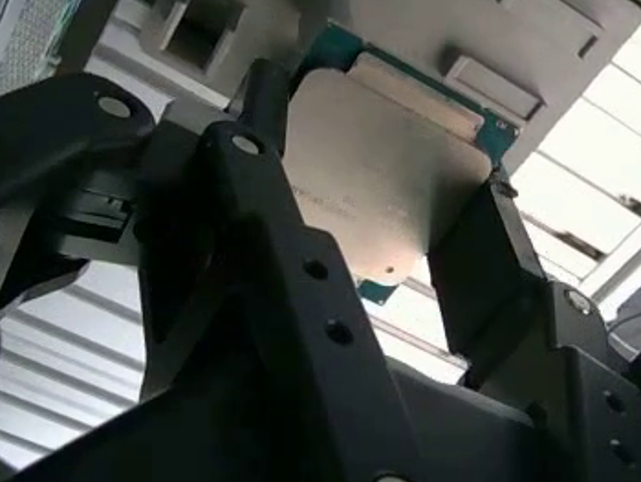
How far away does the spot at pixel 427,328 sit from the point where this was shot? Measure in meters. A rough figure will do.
0.49 m

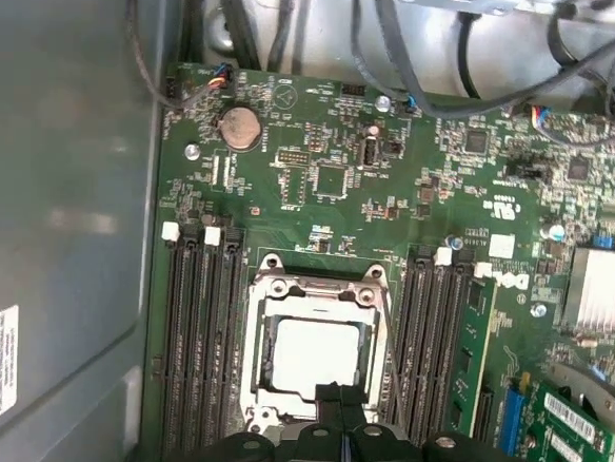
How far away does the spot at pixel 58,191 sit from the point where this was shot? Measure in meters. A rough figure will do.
0.14 m

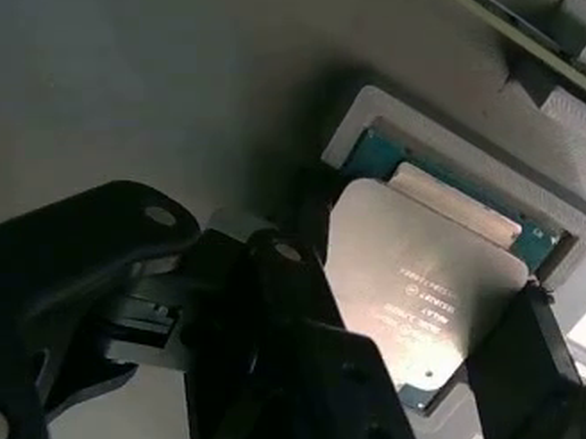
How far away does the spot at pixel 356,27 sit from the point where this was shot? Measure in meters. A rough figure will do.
0.14 m

